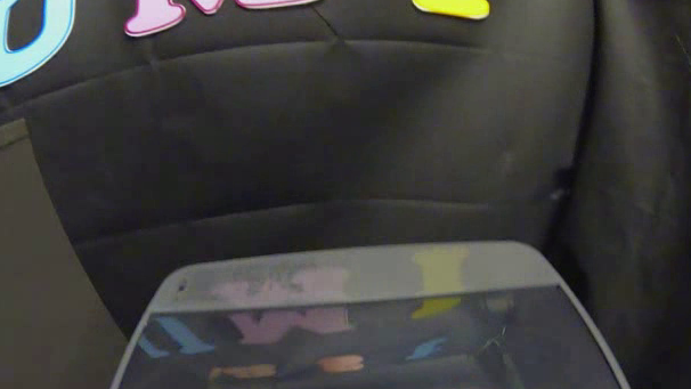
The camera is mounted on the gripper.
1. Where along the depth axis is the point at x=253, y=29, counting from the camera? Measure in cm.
57.3
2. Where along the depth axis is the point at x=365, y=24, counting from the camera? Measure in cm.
59.4
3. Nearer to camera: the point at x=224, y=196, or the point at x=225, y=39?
point at x=225, y=39
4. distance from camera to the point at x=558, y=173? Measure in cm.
73.8
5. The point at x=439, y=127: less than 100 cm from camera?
yes
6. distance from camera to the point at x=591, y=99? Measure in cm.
65.5
